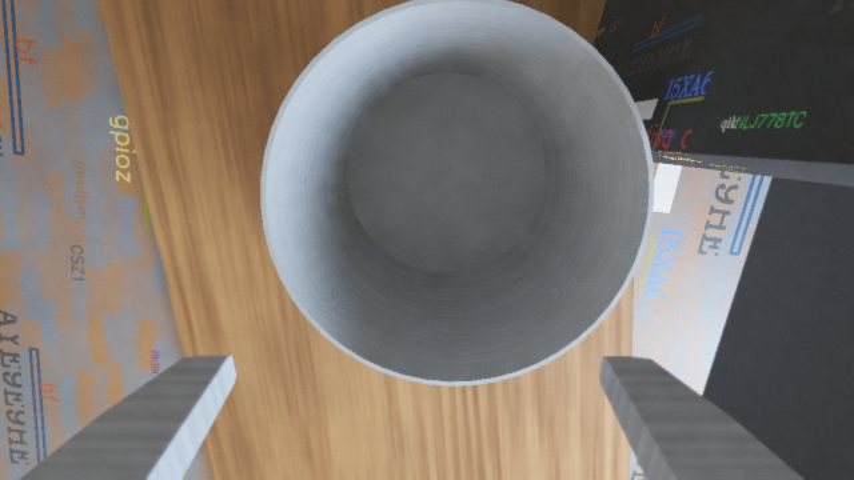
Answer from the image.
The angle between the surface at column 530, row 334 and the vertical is 1°.
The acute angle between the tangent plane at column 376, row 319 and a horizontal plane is 88°.
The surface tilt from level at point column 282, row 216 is 89°.
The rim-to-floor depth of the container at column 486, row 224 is 4.3 inches.
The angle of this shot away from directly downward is 13°.
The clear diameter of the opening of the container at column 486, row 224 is 4.6 inches.
